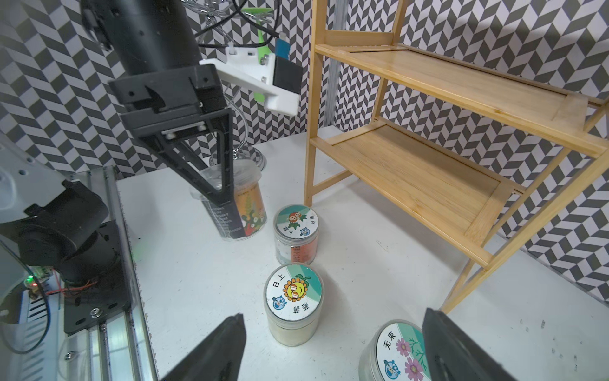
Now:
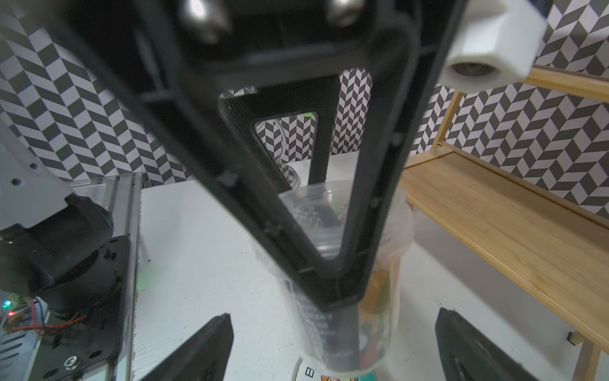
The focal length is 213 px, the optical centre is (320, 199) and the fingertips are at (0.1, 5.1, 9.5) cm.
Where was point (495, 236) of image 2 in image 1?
[399, 184]
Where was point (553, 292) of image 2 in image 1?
[424, 212]
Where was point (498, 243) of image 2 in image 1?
[398, 188]
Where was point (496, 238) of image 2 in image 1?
[399, 184]
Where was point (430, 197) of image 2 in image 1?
[357, 161]
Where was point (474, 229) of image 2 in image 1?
[385, 180]
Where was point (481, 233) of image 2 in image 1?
[389, 183]
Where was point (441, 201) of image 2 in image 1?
[365, 163]
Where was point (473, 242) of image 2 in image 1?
[380, 188]
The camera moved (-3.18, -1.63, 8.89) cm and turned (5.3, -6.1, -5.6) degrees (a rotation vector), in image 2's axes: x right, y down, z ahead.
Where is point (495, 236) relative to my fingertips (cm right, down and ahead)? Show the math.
In image 1: (399, 184)
Lens distortion: small
Corrected for the turn = (399, 184) rotated by (-5.3, 6.1, 5.6) degrees = (426, 213)
Shift in x = 426 - 495 = -69 px
Pixels from centre = 426 - 320 = 106 px
Depth = (focal length * move right - pixels from centre * move ahead) / shift = (213 * (-3.18) - 106 * 8.89) / (-69) = (-677.34 - 942.34) / (-69) = -1619.68 / (-69) = 23.5 cm
Right of the camera: about 19.2 cm
Down from the camera: about 3.8 cm
From the fingertips = (right, down, depth) - fingertips = (19.2, 3.8, 23.5) - (0.1, 5.1, 9.5) = (19.1, -1.3, 14.0) cm
Between the fingers? no
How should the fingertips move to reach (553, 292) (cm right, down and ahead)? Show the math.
In image 1: (424, 212)
Lens distortion: small
Corrected for the turn = (424, 212) rotated by (-5.3, 6.1, 5.6) degrees = (452, 245)
Shift in x = 452 - 553 = -101 px
Pixels from centre = 452 - 320 = 132 px
Depth = (focal length * move right - pixels from centre * move ahead) / shift = (213 * (-3.18) - 132 * 8.89) / (-101) = (-677.34 - 1173.48) / (-101) = -1850.82 / (-101) = 18.3 cm
Right of the camera: about 20.1 cm
Down from the camera: about 7.5 cm
From the fingertips = (right, down, depth) - fingertips = (20.1, 7.5, 18.3) - (0.1, 5.1, 9.5) = (20.0, 2.4, 8.8) cm
Between the fingers? no
